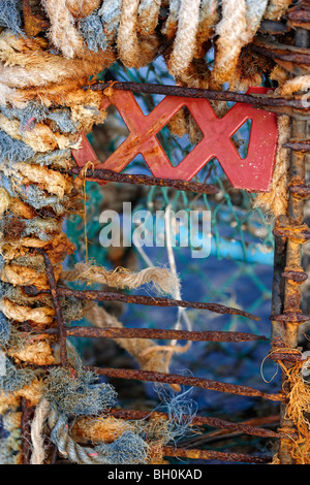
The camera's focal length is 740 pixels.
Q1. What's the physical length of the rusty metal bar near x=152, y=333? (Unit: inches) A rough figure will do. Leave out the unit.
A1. 7

